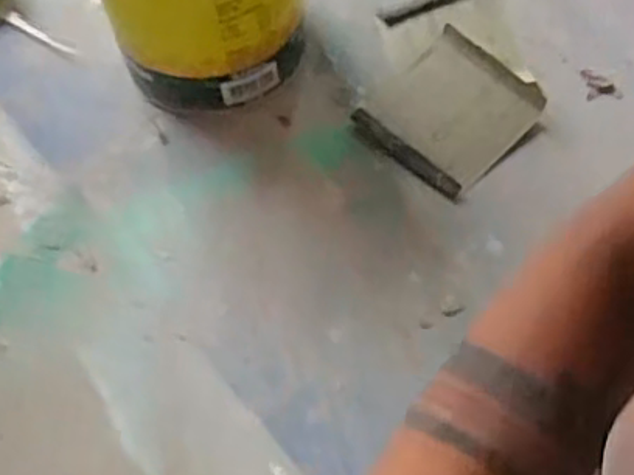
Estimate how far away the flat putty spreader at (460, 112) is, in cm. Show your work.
Edge pixels: (387, 73), (506, 158)
Actual size ≈ 12.2 cm
Size in the image = √((506 - 387)² + (158 - 73)²) = 146 px
Focal length ≈ 890 px
Distance from the camera = focal length · actual size / size in the image = 890 · 12.2 / 146 = 74.4 cm
